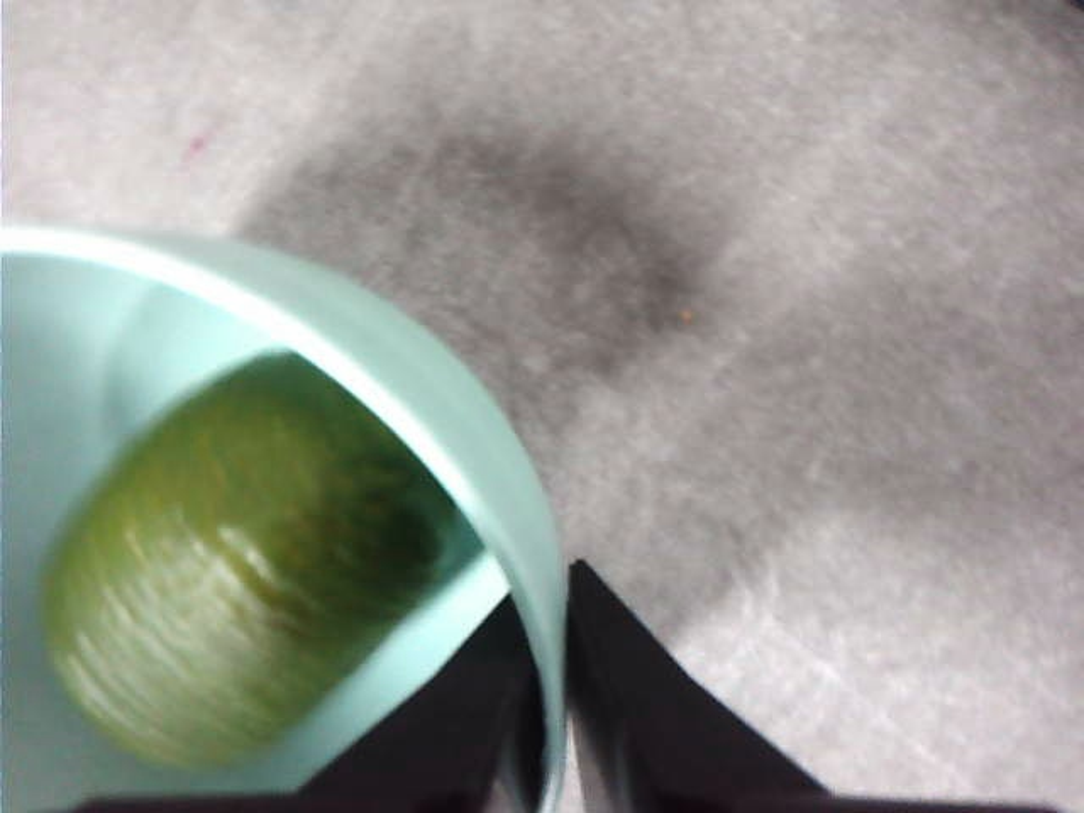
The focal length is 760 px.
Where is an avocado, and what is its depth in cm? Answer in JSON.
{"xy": [258, 541], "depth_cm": 10.4}
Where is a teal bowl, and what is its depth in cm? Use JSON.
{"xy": [122, 322], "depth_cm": 12.9}
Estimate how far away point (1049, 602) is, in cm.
13.2
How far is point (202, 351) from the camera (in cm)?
13.6
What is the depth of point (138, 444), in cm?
11.4
